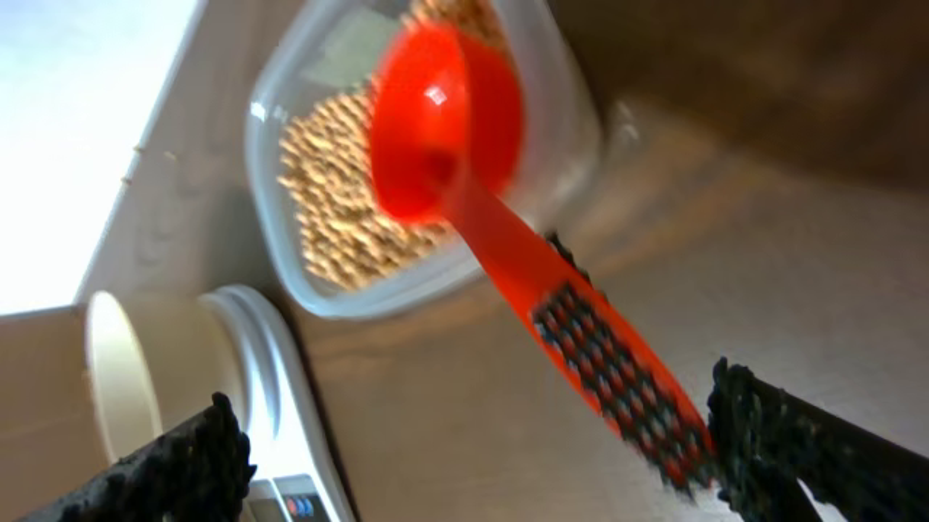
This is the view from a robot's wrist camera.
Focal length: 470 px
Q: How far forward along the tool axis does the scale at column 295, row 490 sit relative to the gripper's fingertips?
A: 17.9 centimeters
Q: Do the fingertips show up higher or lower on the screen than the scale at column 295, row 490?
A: higher
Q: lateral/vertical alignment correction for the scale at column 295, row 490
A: left: 12.7 centimeters; down: 23.9 centimeters
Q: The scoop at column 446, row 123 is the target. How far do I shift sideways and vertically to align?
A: left: 0.6 centimeters; up: 4.5 centimeters
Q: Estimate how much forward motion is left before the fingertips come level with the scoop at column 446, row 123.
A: 10.3 centimeters
